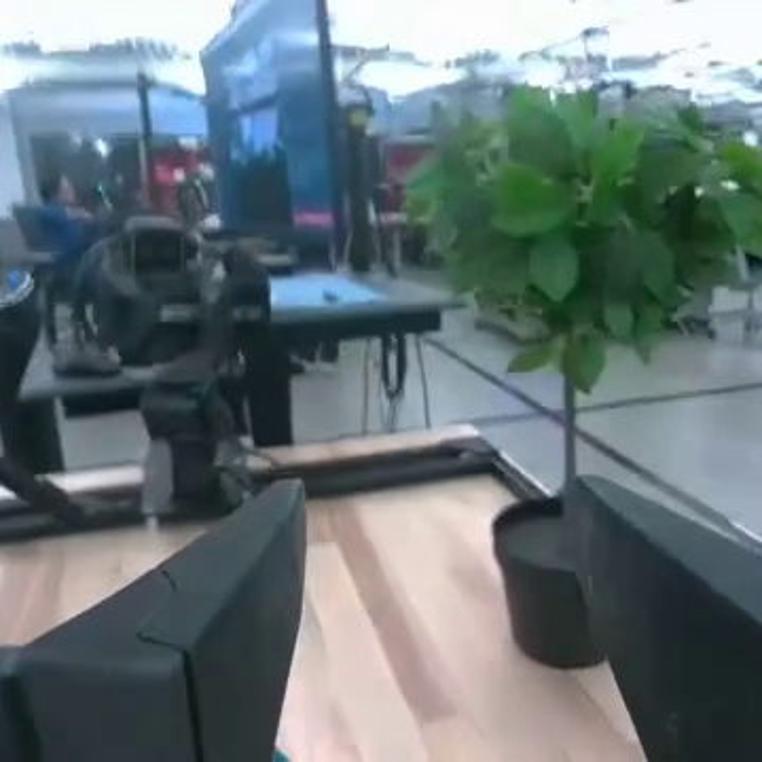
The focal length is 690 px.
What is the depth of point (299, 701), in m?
0.516
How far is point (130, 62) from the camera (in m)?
3.838
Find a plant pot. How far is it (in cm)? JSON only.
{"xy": [545, 595], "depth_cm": 51.4}
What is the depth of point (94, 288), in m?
0.555
